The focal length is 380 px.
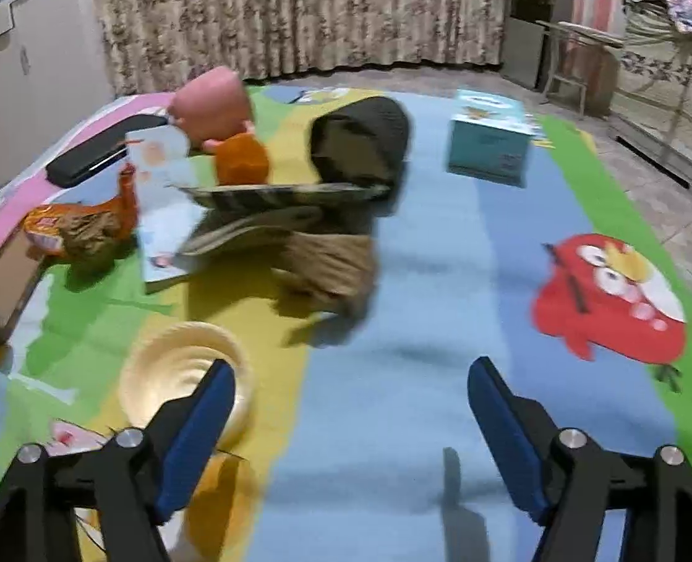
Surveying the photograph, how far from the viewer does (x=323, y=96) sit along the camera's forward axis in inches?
17.25

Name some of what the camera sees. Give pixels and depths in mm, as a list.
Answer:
- orange wrapper [51, 224]: 238 mm

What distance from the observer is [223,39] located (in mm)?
1829

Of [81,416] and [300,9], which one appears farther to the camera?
[300,9]

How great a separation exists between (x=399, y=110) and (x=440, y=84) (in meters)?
2.236

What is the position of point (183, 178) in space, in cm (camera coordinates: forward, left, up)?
(26.9, 12.6, 7.8)

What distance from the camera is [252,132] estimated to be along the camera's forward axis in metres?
0.344

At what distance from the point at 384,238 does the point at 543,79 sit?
2.715 m

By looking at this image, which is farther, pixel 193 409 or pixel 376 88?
pixel 376 88

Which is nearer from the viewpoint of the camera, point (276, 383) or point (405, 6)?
point (276, 383)

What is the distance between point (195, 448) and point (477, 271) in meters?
0.186

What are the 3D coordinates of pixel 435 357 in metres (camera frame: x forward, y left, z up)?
(0.177, -0.042, -0.037)

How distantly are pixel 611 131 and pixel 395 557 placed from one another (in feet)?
7.769

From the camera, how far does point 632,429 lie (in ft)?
0.443

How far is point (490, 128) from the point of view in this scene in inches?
11.02

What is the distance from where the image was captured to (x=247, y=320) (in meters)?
0.195

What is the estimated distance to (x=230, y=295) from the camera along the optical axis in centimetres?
20.9

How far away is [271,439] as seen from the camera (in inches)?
5.74
